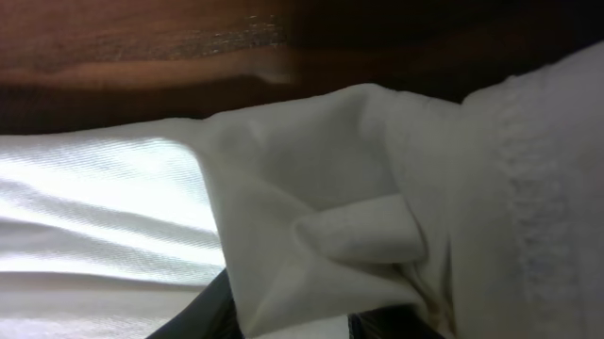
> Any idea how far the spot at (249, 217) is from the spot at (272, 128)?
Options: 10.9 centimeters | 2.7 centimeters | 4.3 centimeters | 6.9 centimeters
2.7 centimeters
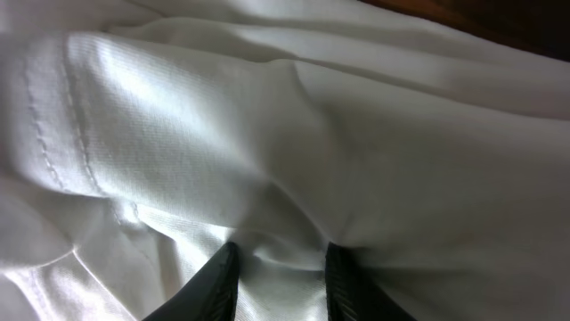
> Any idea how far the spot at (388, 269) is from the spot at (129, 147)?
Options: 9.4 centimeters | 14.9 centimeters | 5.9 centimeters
9.4 centimeters
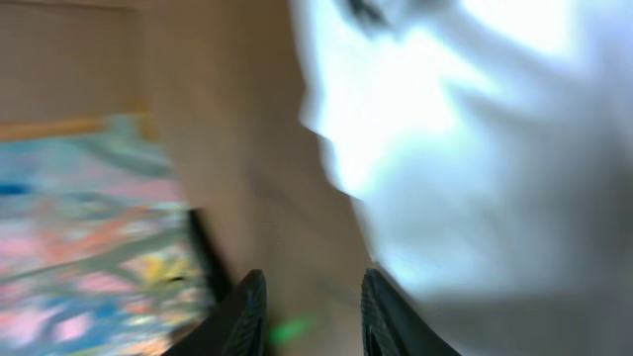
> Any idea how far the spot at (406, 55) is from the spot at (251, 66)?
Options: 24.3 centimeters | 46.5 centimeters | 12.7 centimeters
12.7 centimeters
